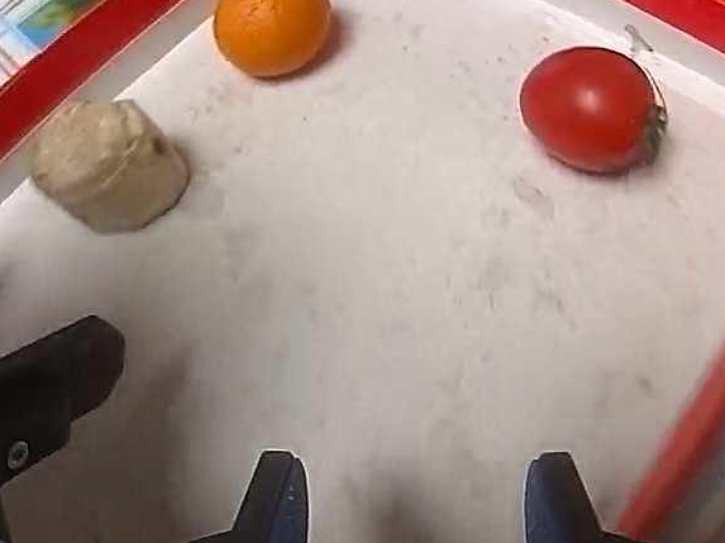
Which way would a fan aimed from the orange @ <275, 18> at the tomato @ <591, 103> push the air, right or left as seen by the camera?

right

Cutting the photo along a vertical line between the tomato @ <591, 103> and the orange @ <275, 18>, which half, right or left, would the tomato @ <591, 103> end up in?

right

